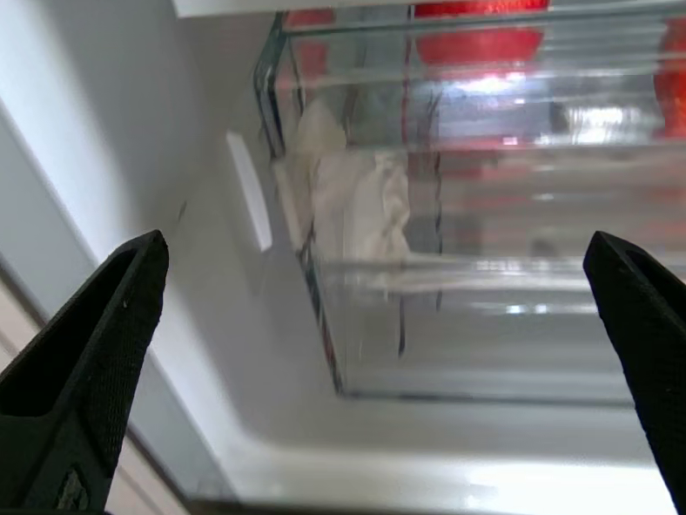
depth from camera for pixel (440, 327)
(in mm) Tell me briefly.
Pixel (440, 327) is at a depth of 236 millimetres.
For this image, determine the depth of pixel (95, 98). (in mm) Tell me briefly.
In camera coordinates, pixel (95, 98) has a depth of 124 millimetres.
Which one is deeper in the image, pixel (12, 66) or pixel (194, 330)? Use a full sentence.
Given pixel (194, 330) and pixel (12, 66), the farther one from the lens is pixel (194, 330).
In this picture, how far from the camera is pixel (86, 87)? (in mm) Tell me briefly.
From the lens, pixel (86, 87) is about 121 millimetres away.
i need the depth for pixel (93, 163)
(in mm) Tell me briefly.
The camera depth at pixel (93, 163) is 130 millimetres.
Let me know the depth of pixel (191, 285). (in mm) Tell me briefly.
The camera is separated from pixel (191, 285) by 174 millimetres.
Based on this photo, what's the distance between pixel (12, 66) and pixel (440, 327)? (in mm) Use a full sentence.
The actual distance between pixel (12, 66) and pixel (440, 327) is close to 176 millimetres.
